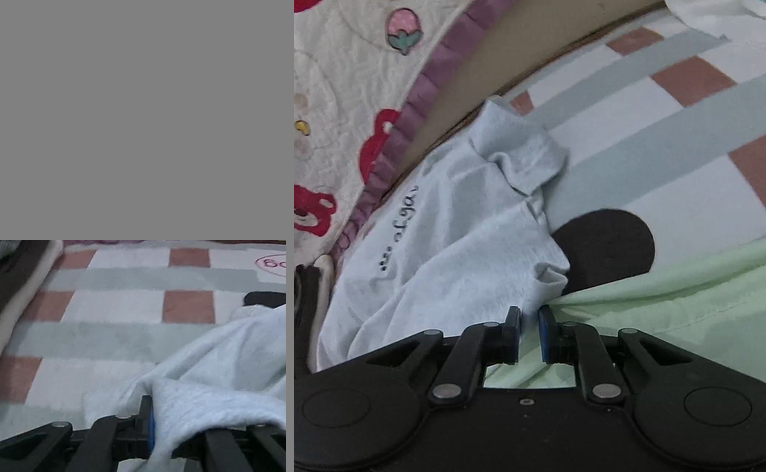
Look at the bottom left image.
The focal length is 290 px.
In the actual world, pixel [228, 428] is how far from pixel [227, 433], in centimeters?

I'd say 0.5 centimeters.

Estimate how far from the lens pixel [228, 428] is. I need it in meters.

Roughly 0.099 meters.

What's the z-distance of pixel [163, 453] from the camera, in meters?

Maybe 0.104 meters.

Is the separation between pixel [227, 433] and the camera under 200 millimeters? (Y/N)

Y

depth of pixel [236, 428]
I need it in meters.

Depth: 0.099 meters.

